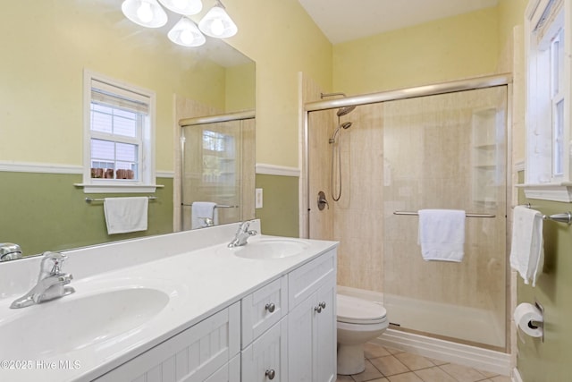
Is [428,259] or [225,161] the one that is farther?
[428,259]

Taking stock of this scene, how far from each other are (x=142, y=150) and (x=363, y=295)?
2.39 meters

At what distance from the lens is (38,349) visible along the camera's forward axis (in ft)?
2.22

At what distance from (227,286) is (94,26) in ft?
3.27

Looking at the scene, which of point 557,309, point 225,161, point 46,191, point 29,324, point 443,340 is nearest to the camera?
point 29,324

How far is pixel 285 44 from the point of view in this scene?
219 centimetres

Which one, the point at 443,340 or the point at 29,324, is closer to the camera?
the point at 29,324

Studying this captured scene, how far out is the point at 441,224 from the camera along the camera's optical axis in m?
2.20

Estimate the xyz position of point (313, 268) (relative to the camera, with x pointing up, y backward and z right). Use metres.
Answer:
(-0.36, -1.34, 0.13)

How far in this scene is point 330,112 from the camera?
2791 millimetres

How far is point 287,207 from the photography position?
219 cm

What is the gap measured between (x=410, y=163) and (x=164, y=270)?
7.20 feet

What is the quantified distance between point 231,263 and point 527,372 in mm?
1659

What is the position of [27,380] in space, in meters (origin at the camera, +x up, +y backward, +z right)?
(-0.30, -0.45, -0.40)

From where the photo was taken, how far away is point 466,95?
2.33 m

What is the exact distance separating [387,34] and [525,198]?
78.5 inches

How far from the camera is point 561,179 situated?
1228 millimetres

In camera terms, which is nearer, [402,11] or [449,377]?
[449,377]

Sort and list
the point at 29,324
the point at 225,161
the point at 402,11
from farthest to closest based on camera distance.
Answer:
the point at 402,11
the point at 225,161
the point at 29,324

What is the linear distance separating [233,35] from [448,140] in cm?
190

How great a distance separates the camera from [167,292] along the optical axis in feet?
2.77

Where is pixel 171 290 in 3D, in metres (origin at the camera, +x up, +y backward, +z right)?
(-0.29, -0.85, -0.34)

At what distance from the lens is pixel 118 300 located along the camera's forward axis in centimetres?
86
